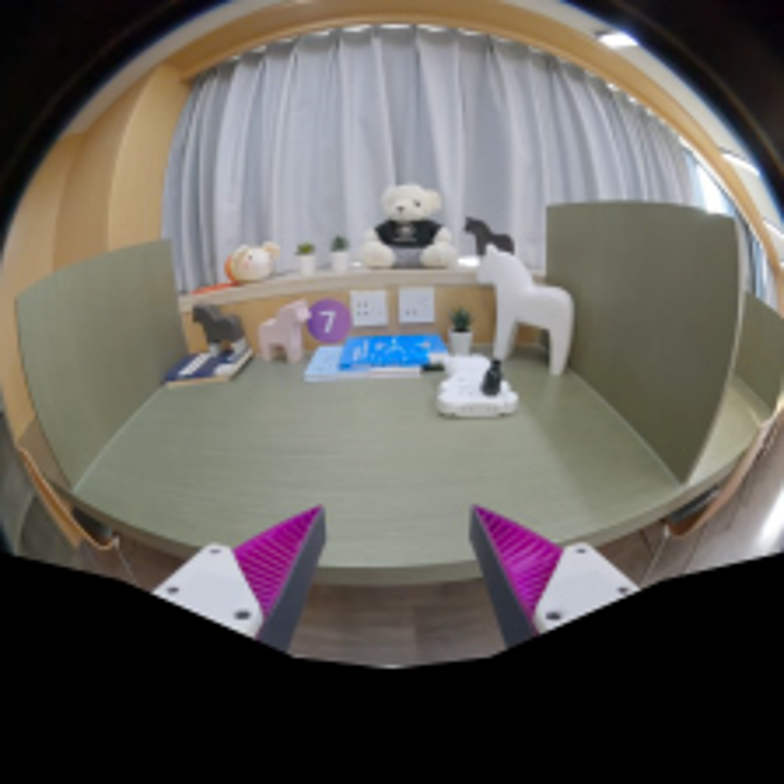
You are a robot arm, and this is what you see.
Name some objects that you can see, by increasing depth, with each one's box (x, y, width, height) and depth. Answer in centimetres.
1. white game controller: [438, 354, 80, 62]; 48.1 cm
2. white horse figurine: [476, 245, 98, 129]; 60.2 cm
3. blue book: [164, 350, 88, 38]; 65.9 cm
4. black horse figurine: [192, 304, 53, 50]; 67.4 cm
5. pink horse figurine: [259, 301, 53, 63]; 68.4 cm
6. blue book: [340, 336, 108, 35]; 68.6 cm
7. small potted plant: [448, 308, 24, 49]; 70.2 cm
8. orange and white plush toy: [192, 242, 88, 52]; 71.4 cm
9. black horse figurine: [466, 217, 48, 39]; 71.8 cm
10. white teddy bear: [360, 186, 98, 84]; 72.5 cm
11. white wall socket: [399, 287, 35, 35]; 72.8 cm
12. white wall socket: [350, 290, 38, 36]; 73.1 cm
13. purple round sign: [308, 298, 46, 45]; 74.8 cm
14. small potted plant: [332, 234, 18, 39]; 75.3 cm
15. small potted plant: [298, 242, 17, 34]; 78.9 cm

